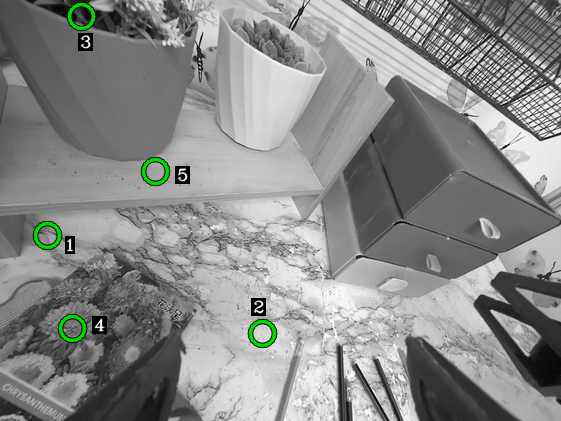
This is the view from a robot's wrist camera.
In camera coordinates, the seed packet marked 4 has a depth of 20.5 cm.
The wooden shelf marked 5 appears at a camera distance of 26.2 cm.
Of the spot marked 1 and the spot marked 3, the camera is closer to the spot marked 3.
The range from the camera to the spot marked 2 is 28.0 cm.
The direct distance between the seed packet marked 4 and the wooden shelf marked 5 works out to 14.8 cm.
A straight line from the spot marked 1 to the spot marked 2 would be 24.9 cm long.
